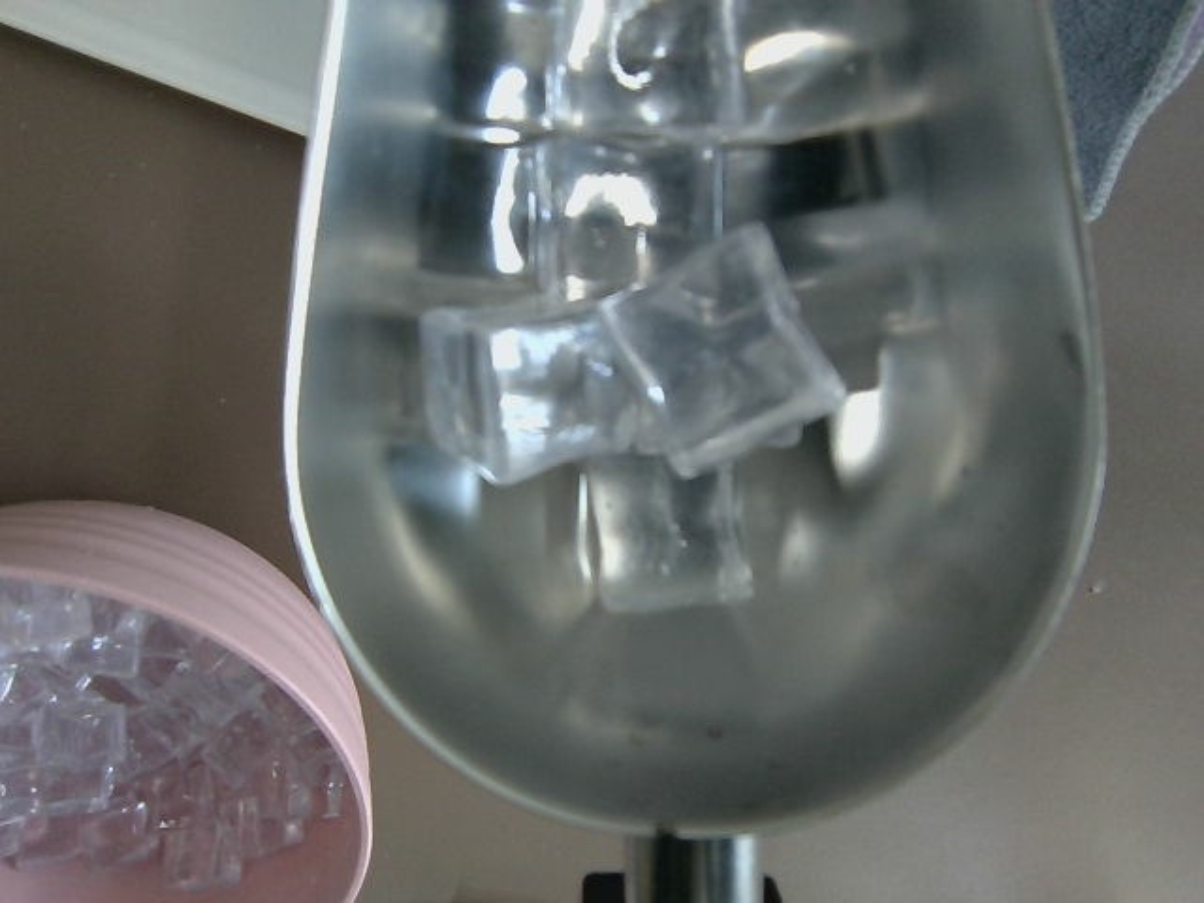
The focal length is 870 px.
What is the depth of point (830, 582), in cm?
18.1
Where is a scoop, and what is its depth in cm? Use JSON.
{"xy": [663, 719], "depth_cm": 14.7}
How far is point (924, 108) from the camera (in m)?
0.192
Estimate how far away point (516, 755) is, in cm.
13.8
